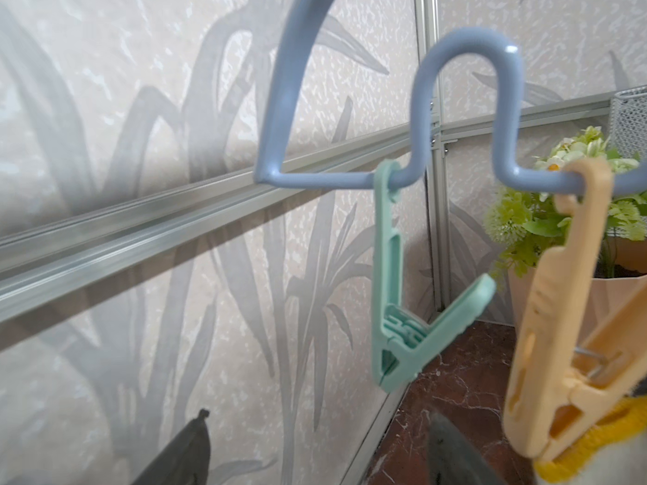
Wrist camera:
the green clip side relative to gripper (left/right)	right
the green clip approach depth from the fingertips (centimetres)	1.8
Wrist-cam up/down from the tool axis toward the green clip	up
